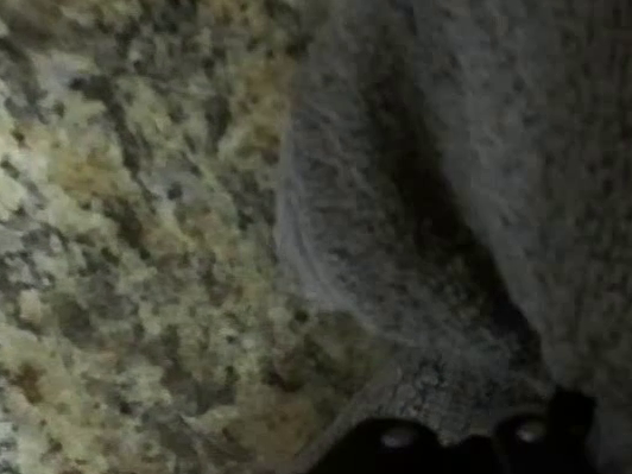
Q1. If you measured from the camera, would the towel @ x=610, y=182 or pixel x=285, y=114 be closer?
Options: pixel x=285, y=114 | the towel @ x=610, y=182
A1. the towel @ x=610, y=182

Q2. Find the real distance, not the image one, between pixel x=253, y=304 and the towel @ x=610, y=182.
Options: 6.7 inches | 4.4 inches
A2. 4.4 inches

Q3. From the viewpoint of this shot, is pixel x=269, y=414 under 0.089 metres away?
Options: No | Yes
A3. No

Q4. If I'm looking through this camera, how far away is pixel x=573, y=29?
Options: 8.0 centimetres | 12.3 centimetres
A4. 12.3 centimetres

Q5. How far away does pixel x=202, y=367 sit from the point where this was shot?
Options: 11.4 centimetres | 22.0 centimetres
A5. 22.0 centimetres

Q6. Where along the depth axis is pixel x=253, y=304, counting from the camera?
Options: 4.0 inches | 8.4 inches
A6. 8.4 inches

